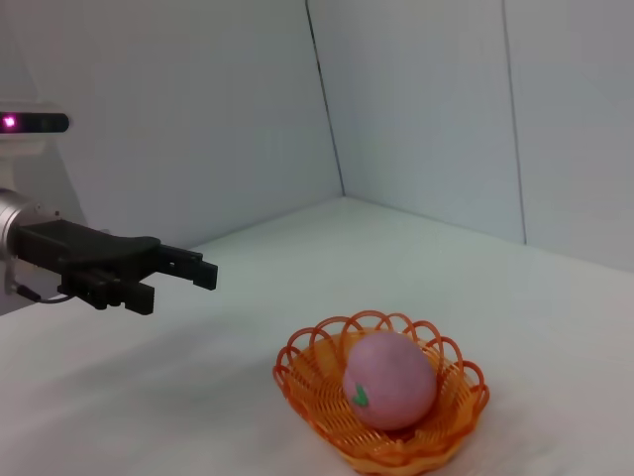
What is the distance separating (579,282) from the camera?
0.56 m

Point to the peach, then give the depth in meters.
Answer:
(389, 377), 0.390 meters

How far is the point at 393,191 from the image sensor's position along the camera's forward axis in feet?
2.80

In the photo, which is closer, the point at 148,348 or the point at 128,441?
the point at 128,441

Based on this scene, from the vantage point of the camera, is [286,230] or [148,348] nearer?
[148,348]

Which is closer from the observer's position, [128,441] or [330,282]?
[128,441]

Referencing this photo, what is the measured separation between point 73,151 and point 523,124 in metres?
0.58

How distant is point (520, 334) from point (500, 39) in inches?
11.40

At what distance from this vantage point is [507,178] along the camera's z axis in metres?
0.65

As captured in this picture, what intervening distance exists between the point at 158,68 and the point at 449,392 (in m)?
0.62

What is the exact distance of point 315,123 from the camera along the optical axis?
3.080ft

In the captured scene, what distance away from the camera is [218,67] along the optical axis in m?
0.86

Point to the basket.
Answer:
[304, 381]

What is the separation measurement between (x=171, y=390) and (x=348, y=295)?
205 millimetres

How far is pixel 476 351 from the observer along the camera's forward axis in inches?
19.13

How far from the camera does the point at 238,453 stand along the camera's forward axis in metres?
0.43

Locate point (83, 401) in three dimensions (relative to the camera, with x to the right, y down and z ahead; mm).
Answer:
(-216, 145, 545)

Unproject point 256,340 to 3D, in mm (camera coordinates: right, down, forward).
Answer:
(-66, 98, 583)

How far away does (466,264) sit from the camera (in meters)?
0.65
